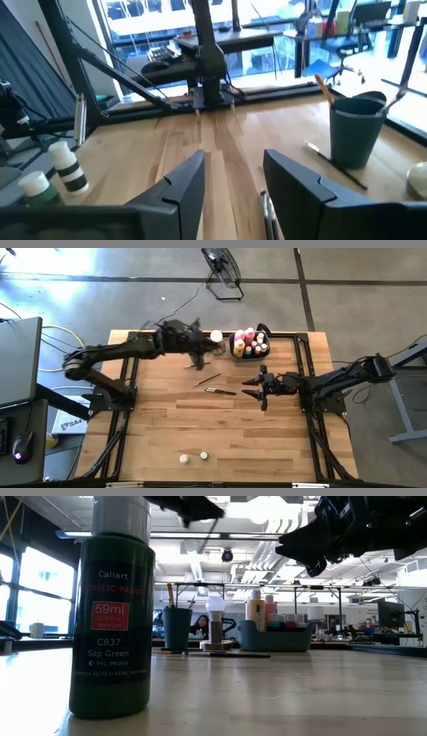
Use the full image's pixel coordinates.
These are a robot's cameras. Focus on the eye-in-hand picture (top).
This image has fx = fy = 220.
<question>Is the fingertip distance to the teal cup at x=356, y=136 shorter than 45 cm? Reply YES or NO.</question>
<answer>YES.</answer>
